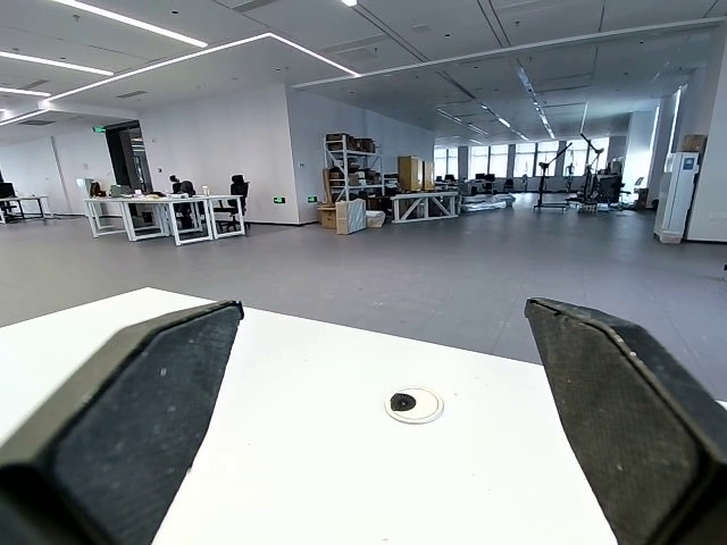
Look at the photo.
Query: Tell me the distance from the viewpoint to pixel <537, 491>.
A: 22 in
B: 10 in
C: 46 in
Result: B
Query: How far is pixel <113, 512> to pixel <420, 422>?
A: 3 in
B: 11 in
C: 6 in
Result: B
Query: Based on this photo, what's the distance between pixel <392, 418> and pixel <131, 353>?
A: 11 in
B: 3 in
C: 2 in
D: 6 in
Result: A
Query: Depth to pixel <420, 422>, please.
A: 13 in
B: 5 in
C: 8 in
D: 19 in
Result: A
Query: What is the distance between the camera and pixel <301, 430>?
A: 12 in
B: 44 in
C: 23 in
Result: A
